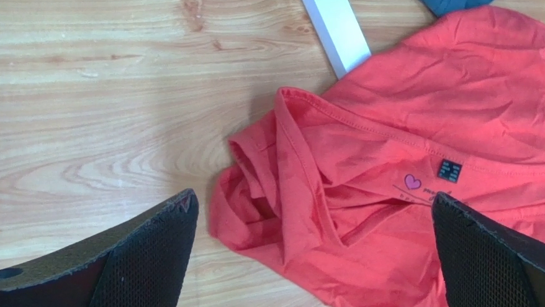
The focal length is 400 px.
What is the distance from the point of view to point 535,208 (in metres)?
0.298

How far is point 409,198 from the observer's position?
1.006ft

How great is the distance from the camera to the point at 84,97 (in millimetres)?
305

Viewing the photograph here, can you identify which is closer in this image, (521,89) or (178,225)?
(178,225)

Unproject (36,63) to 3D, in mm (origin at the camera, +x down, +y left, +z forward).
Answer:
(-63, 164, 299)

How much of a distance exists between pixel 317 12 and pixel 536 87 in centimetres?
19.7

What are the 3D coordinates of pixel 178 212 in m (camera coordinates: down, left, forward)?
(0.019, 0.029, 0.131)

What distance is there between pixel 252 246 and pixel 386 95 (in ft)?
0.514

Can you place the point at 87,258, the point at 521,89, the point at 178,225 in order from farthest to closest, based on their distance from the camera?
the point at 521,89
the point at 178,225
the point at 87,258

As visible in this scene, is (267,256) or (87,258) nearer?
(87,258)

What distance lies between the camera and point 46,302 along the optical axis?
0.070 m

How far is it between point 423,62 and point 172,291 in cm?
28.5

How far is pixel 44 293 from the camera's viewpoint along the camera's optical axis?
6.9 cm

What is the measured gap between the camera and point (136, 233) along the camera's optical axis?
0.103m

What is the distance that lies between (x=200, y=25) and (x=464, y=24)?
0.745ft

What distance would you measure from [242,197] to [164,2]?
0.161 m

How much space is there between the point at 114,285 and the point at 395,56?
289 millimetres

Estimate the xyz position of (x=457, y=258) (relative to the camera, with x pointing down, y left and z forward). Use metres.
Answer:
(0.031, -0.055, 0.115)

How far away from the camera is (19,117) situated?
0.974 feet

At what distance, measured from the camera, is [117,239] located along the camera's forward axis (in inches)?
3.93

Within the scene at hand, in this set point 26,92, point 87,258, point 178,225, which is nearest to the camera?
point 87,258

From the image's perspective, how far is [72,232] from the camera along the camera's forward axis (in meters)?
0.303
